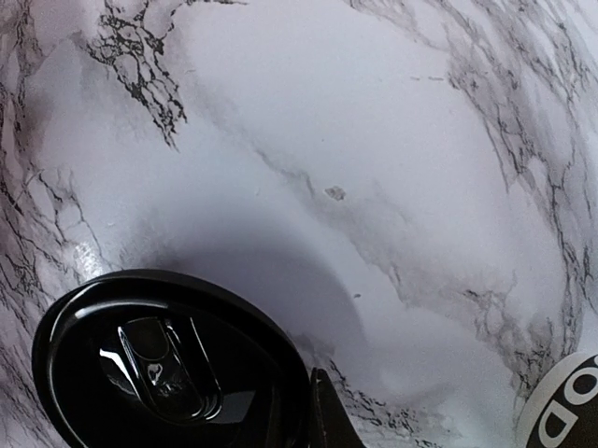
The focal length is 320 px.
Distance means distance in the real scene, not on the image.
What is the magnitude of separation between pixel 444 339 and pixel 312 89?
99mm

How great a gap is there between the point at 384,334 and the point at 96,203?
11.0 centimetres

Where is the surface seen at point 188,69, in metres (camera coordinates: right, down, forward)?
(-0.035, -0.052, 0.099)

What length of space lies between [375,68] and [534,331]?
0.404 ft

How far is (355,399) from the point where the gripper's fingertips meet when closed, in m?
0.03

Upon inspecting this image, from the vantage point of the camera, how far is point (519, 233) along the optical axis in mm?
102

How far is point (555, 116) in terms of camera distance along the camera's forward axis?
0.329ft

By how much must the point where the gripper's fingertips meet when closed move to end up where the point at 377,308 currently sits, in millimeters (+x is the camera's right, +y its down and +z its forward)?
(27, -23, 8)

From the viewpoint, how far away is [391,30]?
3.89 inches

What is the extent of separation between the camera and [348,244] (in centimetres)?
10.1

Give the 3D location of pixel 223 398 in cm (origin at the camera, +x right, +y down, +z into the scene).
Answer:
(-2.2, 5.8, 9.3)

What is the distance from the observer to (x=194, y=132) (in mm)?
99

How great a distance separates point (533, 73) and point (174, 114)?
0.14 m

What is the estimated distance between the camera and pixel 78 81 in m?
0.10

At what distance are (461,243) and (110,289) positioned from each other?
10.9 centimetres

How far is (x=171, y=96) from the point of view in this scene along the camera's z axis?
0.10 m

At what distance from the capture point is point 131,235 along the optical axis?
100 mm

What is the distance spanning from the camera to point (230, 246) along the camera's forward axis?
0.10 metres

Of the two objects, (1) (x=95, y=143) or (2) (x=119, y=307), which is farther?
(1) (x=95, y=143)

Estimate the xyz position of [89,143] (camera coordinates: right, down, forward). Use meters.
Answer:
(-0.074, -0.029, 0.099)

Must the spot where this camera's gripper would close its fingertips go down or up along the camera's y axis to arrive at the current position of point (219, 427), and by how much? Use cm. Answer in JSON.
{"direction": "down", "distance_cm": 2.0}

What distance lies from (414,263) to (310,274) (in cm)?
3.5

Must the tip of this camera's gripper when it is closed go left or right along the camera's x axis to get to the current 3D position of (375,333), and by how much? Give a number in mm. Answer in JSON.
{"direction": "right", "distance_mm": 27}

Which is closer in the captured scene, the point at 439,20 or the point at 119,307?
the point at 119,307

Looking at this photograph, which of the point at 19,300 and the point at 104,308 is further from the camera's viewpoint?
the point at 19,300
